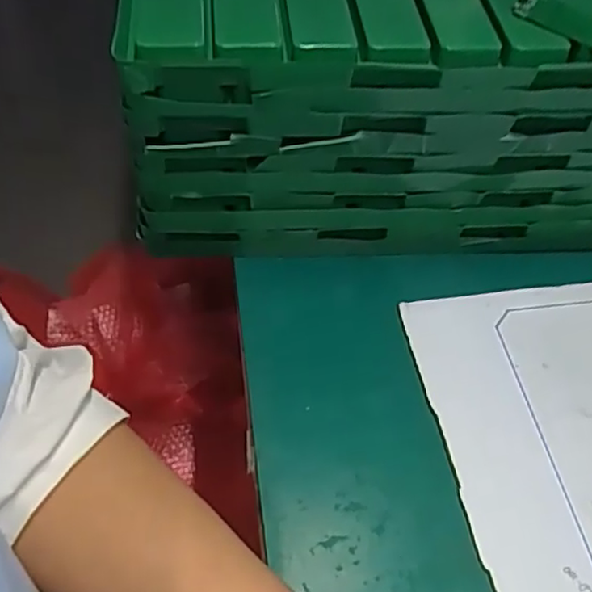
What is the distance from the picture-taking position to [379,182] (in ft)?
1.355

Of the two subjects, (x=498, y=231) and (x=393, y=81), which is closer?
(x=393, y=81)

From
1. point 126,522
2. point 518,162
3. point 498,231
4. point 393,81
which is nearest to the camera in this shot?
point 126,522

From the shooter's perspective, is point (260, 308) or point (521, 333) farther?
point (260, 308)

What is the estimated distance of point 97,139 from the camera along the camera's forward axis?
1.726 metres

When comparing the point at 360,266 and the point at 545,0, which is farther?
the point at 360,266

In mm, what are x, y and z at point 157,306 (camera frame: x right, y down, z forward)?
(-256, 22, 1208)

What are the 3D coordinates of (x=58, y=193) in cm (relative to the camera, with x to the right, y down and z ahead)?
(-65.7, -28.1, 183.7)

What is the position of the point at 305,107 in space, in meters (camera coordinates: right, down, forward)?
(0.006, -0.104, 0.363)

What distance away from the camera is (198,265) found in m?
1.153

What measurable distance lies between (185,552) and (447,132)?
0.274 meters

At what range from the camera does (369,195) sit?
1.385 feet

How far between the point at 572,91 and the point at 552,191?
79mm

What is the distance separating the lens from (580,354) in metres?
0.416

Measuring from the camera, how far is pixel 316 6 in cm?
43.5

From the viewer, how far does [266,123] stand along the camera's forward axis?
1.215ft

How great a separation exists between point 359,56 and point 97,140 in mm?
1509

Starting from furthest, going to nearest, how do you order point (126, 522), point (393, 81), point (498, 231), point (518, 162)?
point (498, 231) > point (518, 162) > point (393, 81) > point (126, 522)

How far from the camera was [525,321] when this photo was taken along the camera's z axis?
1.426 ft

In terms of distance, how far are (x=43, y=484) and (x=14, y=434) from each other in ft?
0.083

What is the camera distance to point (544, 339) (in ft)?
1.392

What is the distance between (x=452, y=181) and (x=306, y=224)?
0.100 meters

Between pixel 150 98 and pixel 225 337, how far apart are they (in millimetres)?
726
